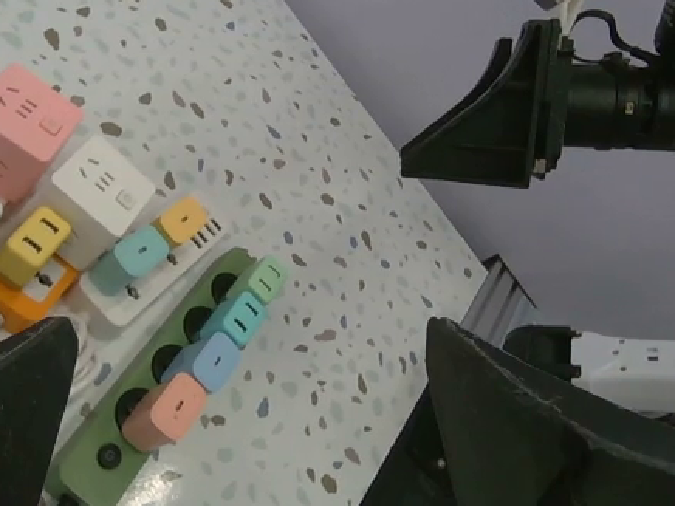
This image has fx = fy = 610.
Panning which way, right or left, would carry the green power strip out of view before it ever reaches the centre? right
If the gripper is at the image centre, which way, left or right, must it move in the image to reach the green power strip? left
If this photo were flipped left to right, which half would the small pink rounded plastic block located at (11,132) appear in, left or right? right
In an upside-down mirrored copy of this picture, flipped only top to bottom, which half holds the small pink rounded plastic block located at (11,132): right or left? left
